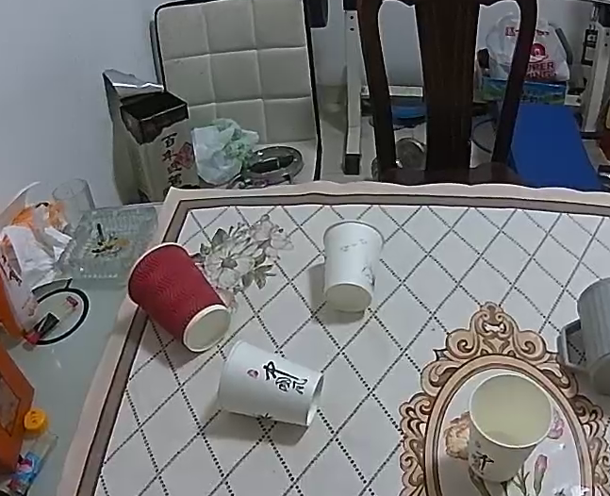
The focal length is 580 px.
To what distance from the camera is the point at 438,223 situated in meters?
0.770

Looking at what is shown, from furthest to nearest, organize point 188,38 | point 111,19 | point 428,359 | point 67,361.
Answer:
point 188,38, point 111,19, point 67,361, point 428,359

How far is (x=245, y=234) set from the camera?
0.785 meters

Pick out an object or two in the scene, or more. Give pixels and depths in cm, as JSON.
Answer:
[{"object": "plain white cup", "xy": [350, 266], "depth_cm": 63.9}, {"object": "red ribbed cup", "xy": [180, 296], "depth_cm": 61.6}, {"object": "white printed cup", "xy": [268, 384], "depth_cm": 52.4}]

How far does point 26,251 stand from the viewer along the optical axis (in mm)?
744

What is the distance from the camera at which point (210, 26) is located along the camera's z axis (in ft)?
4.687

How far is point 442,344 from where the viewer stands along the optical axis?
61.4 centimetres

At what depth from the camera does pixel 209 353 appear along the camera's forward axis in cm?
63.3

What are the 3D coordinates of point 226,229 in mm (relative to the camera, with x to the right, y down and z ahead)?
(-108, -27, 800)

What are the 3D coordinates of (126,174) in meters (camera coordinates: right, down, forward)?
(-0.409, -0.180, 1.299)

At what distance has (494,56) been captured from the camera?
2112mm

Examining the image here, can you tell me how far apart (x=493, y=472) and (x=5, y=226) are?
0.692 m

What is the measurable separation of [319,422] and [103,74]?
96.4 centimetres

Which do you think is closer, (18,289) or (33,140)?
(18,289)

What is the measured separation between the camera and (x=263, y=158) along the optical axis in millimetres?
1469

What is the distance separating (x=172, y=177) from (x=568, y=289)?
2.961 feet

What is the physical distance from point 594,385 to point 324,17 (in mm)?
1744

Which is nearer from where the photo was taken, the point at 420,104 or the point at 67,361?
the point at 67,361
